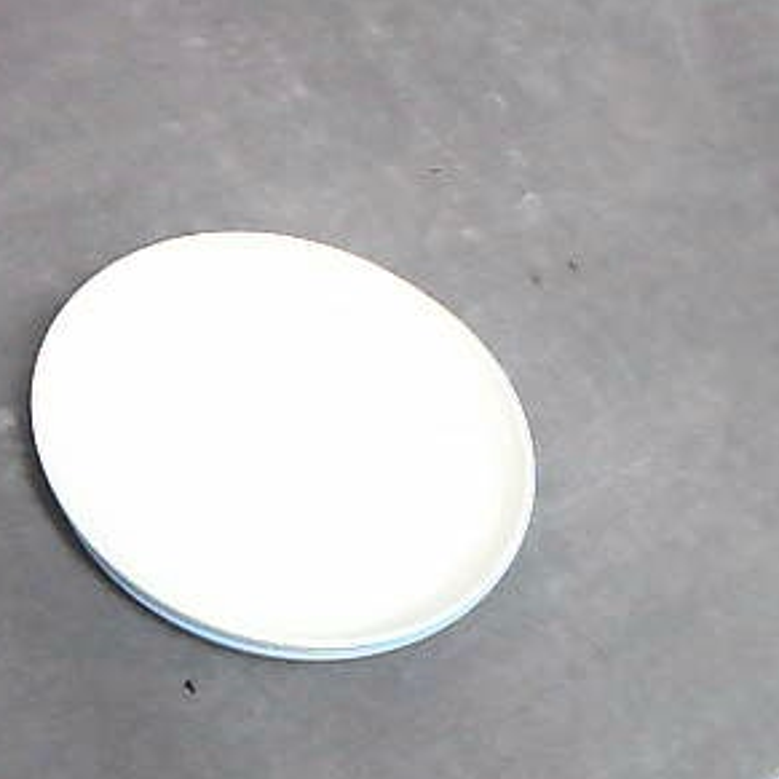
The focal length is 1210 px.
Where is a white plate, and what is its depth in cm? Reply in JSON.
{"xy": [279, 443], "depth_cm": 50.5}
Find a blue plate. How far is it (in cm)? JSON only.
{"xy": [204, 630], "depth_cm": 45.5}
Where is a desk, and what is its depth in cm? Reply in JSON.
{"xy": [740, 266], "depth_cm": 64.4}
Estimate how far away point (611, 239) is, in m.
0.629
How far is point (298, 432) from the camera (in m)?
0.509
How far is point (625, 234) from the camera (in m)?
0.634
